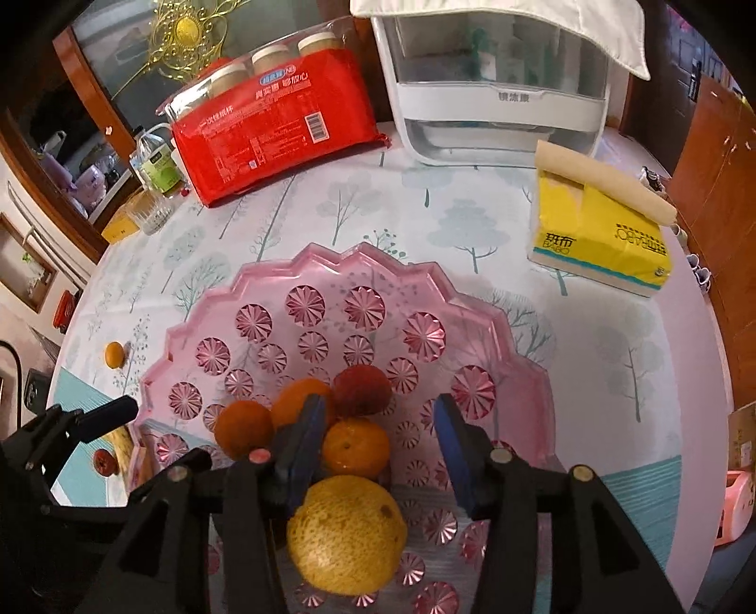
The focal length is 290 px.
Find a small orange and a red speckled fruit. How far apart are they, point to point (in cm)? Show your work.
Small orange: at (242, 425), depth ≈ 16.1 cm
Red speckled fruit: at (360, 388), depth ≈ 16.3 cm
Gap across the image ≈ 8.1 cm
Depth gap = 16.3 - 16.1 = 0.2 cm
Straight-line distance = √(gap across the image² + depth gap²) = √(8.1² + 0.2²) = 8.1 cm
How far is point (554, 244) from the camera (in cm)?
19.2
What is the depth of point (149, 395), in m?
0.16
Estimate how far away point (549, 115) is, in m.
0.20
